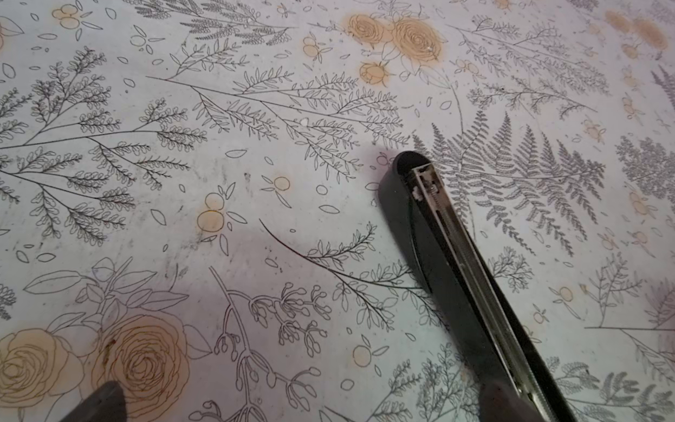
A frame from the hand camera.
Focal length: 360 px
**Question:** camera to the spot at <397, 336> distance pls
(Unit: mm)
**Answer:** ~187 millimetres

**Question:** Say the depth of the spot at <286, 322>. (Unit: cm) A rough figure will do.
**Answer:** ~17 centimetres

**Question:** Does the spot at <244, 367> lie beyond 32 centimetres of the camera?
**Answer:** No

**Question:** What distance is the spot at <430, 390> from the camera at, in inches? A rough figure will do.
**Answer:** ~7 inches

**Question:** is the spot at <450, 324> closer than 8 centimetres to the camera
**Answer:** No

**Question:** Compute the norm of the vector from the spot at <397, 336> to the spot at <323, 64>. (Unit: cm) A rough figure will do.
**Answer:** ~16 centimetres

